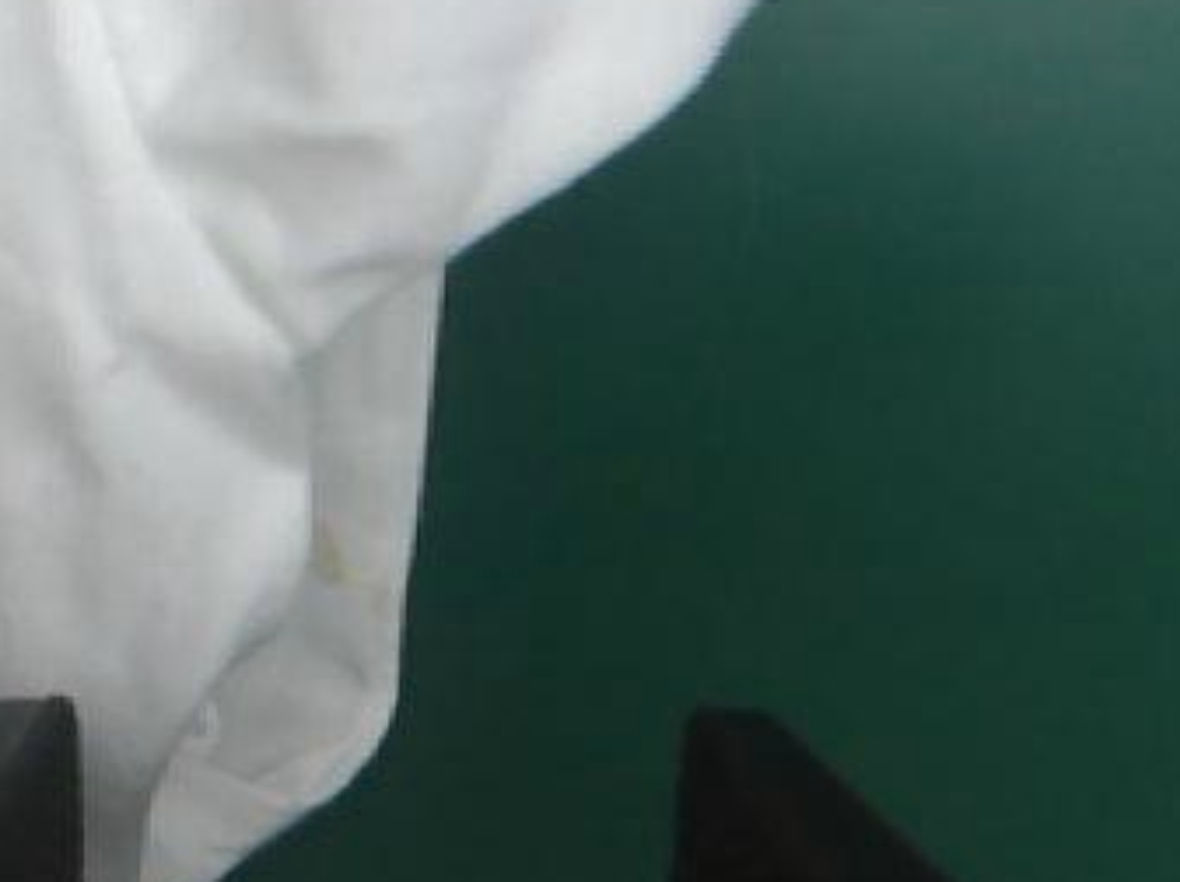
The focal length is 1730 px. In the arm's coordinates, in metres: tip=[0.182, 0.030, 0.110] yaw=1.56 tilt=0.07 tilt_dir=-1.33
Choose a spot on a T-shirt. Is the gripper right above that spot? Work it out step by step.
T-shirt: at (260, 750)
Spot straight below the gripper: (397, 601)
Gap right in the image ≈ -0.012 m
Gap up in the image ≈ -0.013 m
Image right, in the arm's axes = (cos(yaw), sin(yaw)) = (cos(1.56), sin(1.56)) = (0.011, 1.000)
Image up, in the arm's axes = (-sin(yaw), cos(yaw)) = (-1.000, 0.011)
Move = gap right · image right + gap up · image up = -0.012 · (0.011, 1.000) + (-0.013) · (-1.000, 0.011) = (0.013, -0.012) m
Goal = tip + move = (0.182, 0.030) + (0.013, -0.012) = (0.195, 0.018) m
Distance to move = √(0.013² + (-0.012)²) = 0.018 m
Lined up (within 0.02 m)? 0.018 < 0.02, so yes
